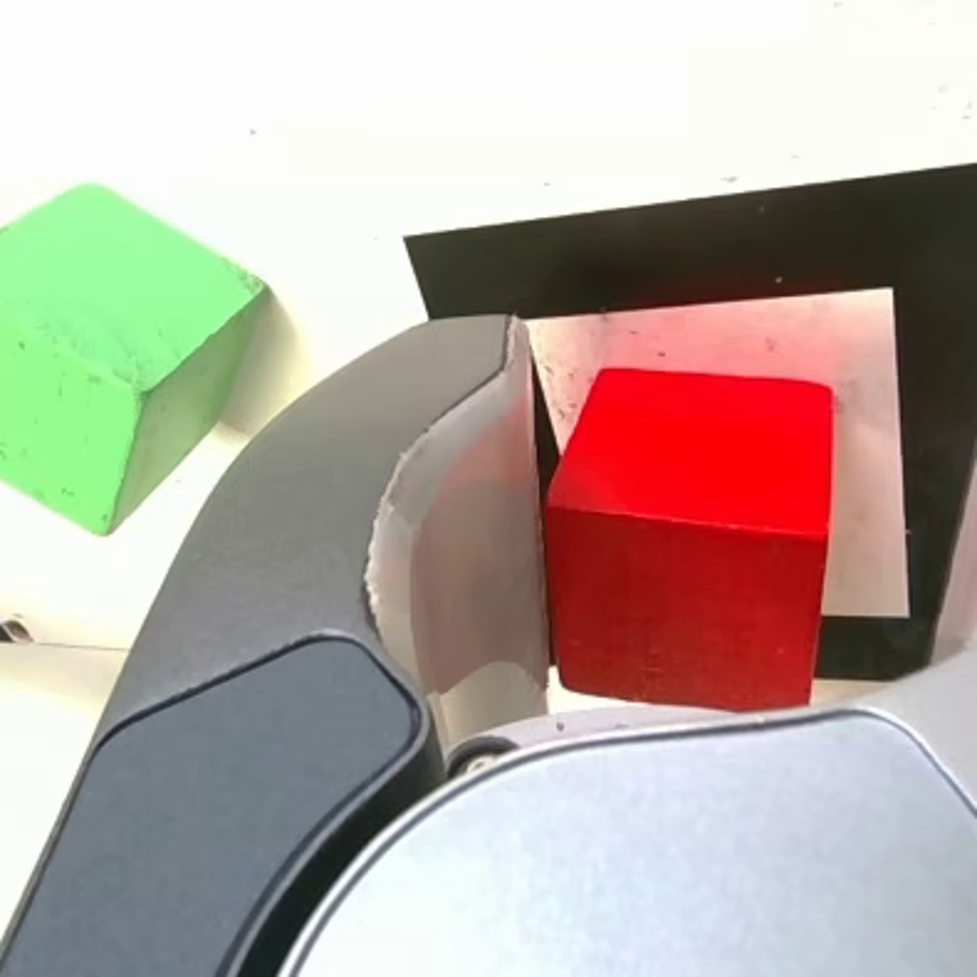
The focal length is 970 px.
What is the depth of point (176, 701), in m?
0.070
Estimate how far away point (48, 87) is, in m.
0.173
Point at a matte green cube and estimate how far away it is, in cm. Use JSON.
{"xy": [90, 330], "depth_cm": 15.6}
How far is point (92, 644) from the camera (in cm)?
27.4
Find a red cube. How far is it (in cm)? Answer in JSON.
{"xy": [688, 495], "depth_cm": 14.0}
